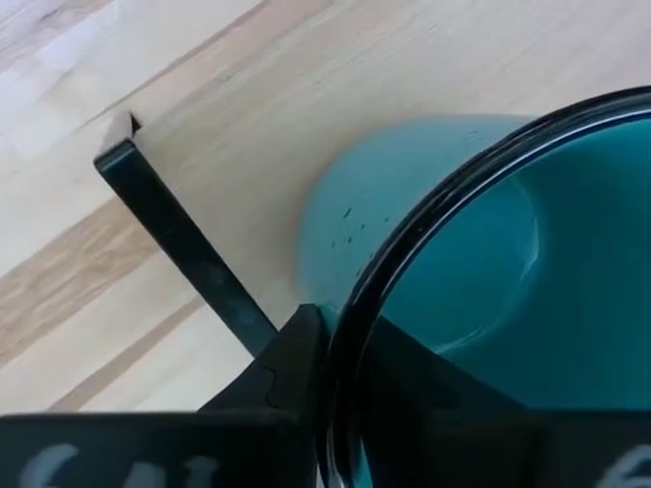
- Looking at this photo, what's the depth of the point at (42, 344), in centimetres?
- 27.6cm
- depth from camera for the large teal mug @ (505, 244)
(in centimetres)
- 16.6cm
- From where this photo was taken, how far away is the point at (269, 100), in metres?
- 0.148m
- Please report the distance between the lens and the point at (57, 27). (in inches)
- 9.0in
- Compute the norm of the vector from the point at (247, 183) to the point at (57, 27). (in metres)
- 0.172m
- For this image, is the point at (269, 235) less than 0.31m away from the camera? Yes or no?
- yes
